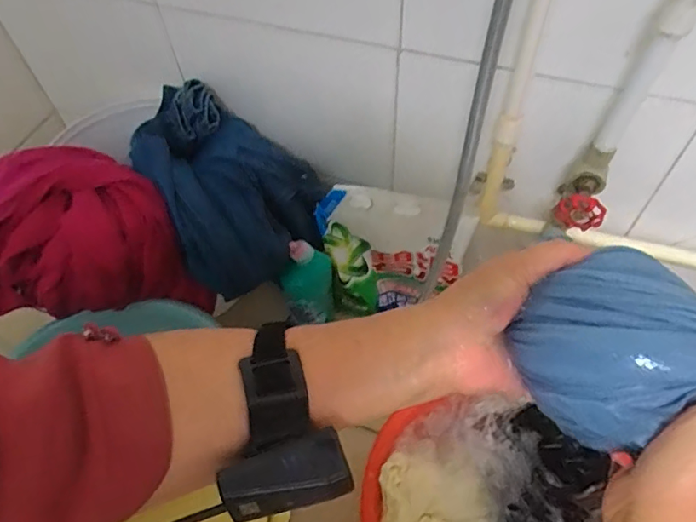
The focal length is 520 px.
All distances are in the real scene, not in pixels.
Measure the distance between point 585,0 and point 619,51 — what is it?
0.245 ft

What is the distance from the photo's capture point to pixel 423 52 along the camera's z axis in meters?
0.638

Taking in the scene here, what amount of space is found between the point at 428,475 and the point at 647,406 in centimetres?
45.7

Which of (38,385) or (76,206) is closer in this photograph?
(38,385)

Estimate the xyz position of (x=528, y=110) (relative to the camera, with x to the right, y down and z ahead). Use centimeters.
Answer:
(21.1, -17.6, 61.1)

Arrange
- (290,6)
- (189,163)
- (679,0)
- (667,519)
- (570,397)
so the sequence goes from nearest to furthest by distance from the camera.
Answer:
(667,519) < (570,397) < (679,0) < (189,163) < (290,6)

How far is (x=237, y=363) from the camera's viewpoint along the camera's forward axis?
31.2cm

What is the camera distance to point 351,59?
0.672m

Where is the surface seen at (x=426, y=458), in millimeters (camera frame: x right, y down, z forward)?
(105, 266, 703)

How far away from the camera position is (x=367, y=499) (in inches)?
26.12

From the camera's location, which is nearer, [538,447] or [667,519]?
[667,519]

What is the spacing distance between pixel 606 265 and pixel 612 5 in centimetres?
31.4

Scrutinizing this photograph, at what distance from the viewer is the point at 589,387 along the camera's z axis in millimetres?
300

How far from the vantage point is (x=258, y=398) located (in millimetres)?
299

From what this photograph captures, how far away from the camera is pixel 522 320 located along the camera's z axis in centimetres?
33.6

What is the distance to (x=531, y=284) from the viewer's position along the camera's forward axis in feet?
1.087

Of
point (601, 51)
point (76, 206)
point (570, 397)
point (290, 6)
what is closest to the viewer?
point (570, 397)

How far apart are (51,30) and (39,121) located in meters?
0.245

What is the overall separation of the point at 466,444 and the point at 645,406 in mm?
465

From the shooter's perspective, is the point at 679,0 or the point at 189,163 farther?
the point at 189,163

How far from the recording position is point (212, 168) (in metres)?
0.723

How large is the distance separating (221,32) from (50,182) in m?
0.323

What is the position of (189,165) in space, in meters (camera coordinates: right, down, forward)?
(-0.221, -0.133, 0.724)
